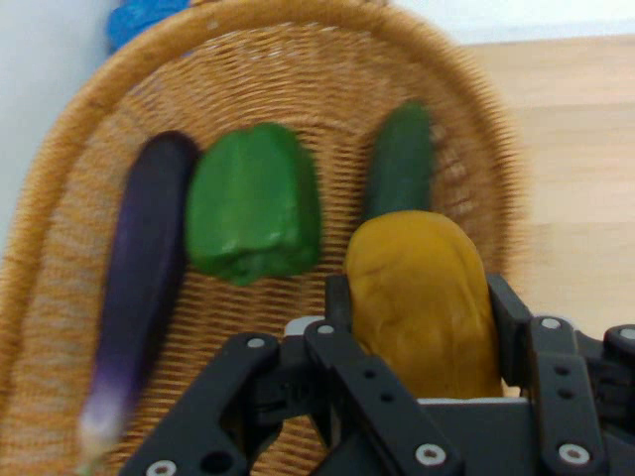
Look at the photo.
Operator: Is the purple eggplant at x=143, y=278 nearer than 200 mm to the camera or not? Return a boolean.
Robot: false
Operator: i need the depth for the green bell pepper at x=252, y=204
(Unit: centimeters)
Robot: approximately 30.0 cm
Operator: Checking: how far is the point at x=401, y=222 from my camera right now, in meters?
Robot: approximately 0.190 m
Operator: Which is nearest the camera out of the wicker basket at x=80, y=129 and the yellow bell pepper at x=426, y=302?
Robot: the yellow bell pepper
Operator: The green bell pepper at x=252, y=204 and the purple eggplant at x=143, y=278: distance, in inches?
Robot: approximately 3.0 in
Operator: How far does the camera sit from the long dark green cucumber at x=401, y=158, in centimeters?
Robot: approximately 31.4 cm
